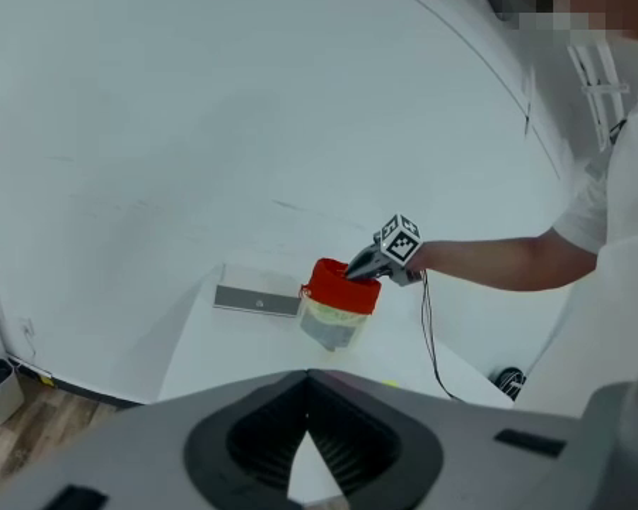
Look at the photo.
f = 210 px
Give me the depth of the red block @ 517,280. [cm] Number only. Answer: Not found.
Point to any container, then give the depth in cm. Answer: 340,288, 47.8 cm
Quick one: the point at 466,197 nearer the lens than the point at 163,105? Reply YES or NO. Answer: NO.
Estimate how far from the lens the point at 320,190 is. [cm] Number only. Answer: 67.5
